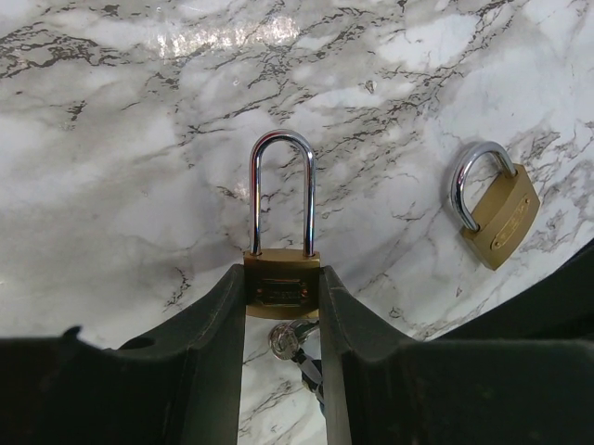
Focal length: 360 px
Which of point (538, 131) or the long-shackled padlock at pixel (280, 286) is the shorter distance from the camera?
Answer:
the long-shackled padlock at pixel (280, 286)
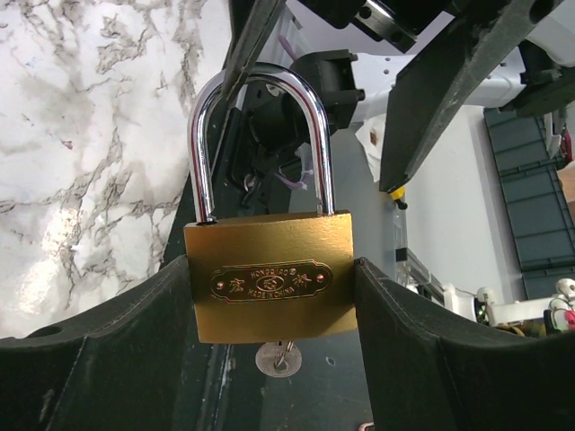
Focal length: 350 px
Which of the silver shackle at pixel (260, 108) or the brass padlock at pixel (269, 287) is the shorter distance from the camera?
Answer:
the brass padlock
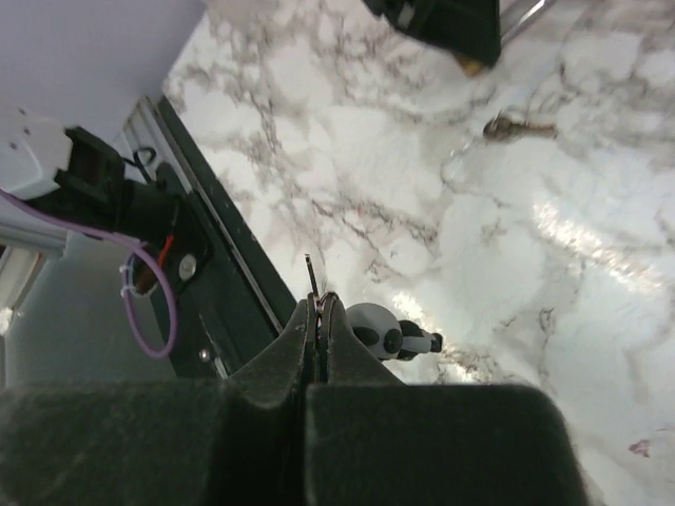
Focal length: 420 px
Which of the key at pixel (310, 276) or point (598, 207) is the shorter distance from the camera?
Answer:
point (598, 207)
